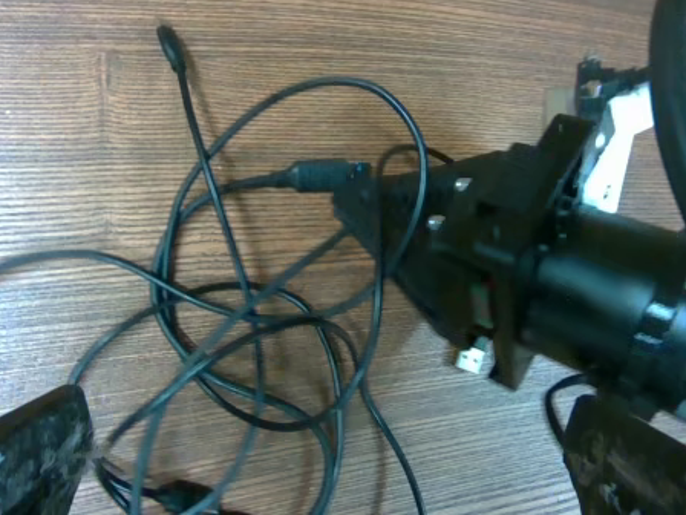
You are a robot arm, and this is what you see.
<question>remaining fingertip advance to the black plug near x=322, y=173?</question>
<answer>Approx. 156 mm.</answer>
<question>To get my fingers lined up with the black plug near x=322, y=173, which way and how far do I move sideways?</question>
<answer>Left 6 mm.</answer>
